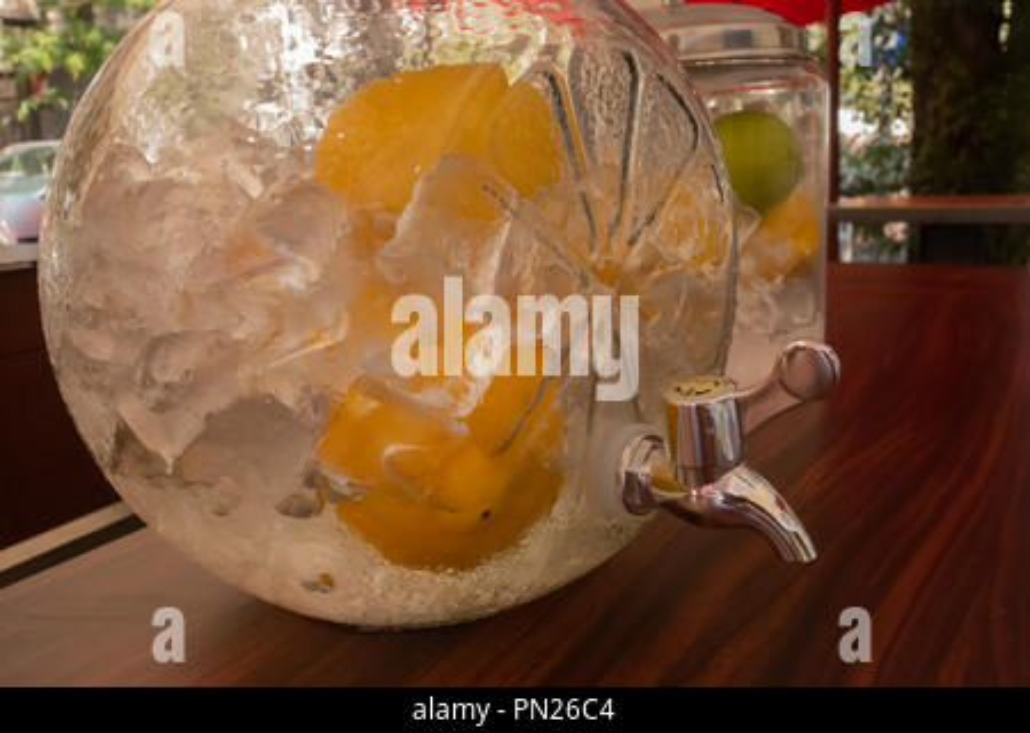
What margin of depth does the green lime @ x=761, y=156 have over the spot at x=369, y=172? Approximately 31.2 cm.
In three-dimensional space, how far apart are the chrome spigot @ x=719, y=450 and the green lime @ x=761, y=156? Approximately 35.6 cm.
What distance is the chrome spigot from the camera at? Approximately 46.8 cm.
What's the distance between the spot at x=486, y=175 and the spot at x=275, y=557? Approximately 14.7 cm.
